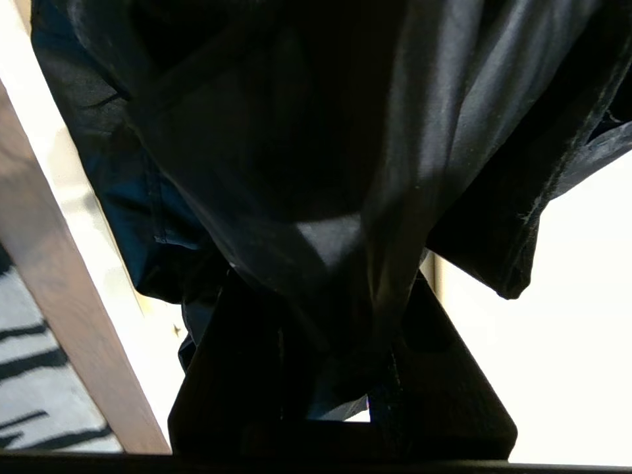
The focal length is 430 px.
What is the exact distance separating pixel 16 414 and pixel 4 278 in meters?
0.266

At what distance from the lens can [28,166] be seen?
54.1 cm

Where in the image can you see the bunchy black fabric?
(316, 164)

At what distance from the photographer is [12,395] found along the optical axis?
0.662 meters

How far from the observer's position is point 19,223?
1.855 feet

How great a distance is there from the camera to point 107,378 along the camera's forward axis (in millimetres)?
710

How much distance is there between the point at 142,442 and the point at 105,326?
27.7cm

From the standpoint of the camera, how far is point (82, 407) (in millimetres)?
715

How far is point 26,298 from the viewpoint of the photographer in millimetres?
609

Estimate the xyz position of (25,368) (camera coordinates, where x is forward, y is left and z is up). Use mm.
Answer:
(652, 479, -218)

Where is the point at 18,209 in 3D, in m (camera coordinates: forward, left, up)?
(0.558, 0.420, 0.039)

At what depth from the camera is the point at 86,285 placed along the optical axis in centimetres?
63.2

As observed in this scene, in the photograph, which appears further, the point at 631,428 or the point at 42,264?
the point at 42,264

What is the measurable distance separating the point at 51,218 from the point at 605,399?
68.3 centimetres

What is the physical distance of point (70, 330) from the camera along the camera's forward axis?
652 mm

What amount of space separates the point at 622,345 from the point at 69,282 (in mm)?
680
